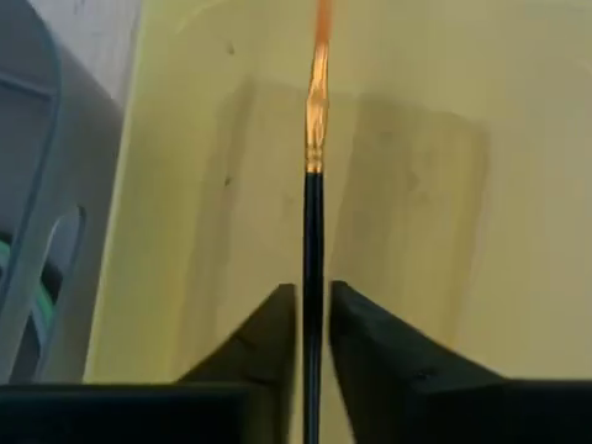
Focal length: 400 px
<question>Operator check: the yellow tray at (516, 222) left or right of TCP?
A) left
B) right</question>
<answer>B</answer>
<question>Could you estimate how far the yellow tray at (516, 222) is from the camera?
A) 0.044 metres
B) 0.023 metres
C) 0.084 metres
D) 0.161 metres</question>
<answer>D</answer>
